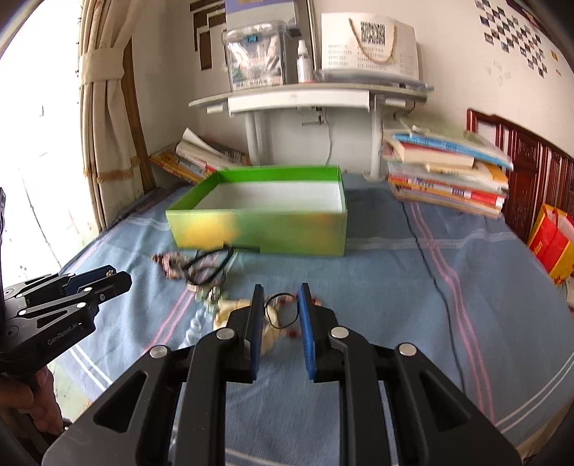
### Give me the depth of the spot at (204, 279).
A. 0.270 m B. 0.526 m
A

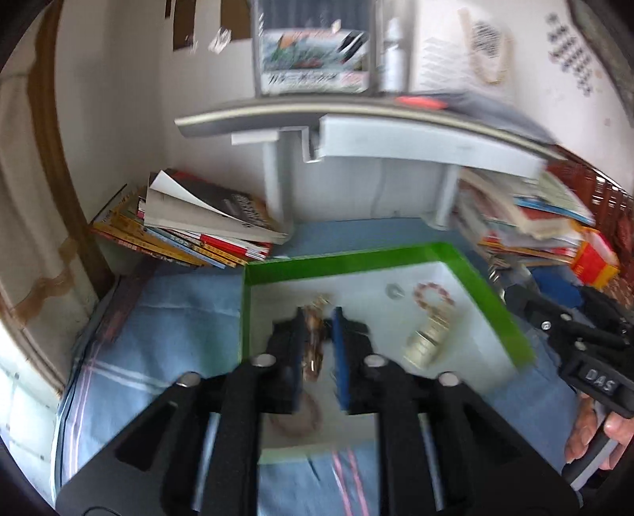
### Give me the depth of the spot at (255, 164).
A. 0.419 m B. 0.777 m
A

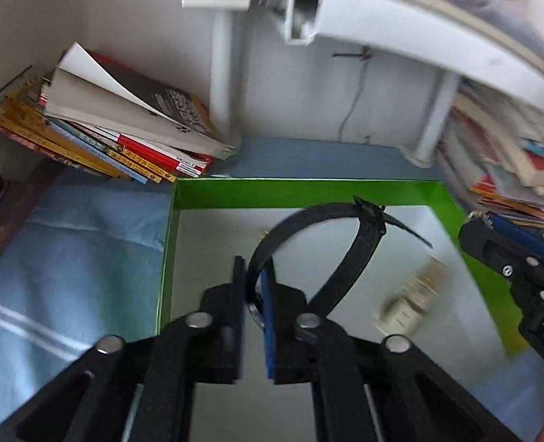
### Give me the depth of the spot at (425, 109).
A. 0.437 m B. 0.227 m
A

